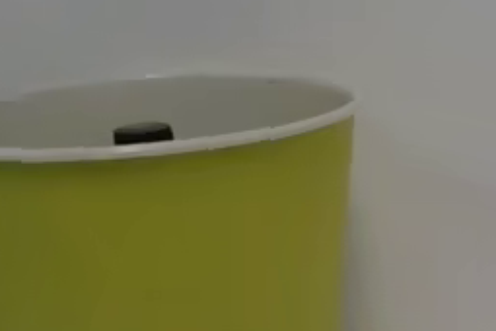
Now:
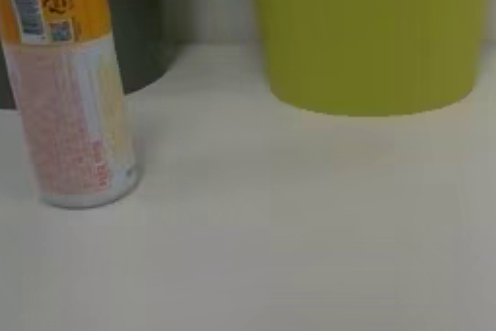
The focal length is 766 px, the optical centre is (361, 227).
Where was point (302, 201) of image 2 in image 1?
out of view
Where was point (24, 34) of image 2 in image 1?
out of view
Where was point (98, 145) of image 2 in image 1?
out of view
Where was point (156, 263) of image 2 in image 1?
out of view
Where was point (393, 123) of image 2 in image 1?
out of view
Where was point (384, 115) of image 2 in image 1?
out of view
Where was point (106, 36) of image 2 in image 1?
out of view
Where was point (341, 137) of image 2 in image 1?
out of view
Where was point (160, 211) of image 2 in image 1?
out of view
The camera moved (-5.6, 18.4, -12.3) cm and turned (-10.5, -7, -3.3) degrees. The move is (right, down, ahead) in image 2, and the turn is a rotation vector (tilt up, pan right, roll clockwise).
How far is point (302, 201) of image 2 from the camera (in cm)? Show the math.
In image 1: out of view, so can't triangulate
Depth by eye ≈ 41.5 cm
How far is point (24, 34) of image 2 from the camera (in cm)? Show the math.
In image 1: out of view, so can't triangulate
Depth by eye ≈ 35.8 cm
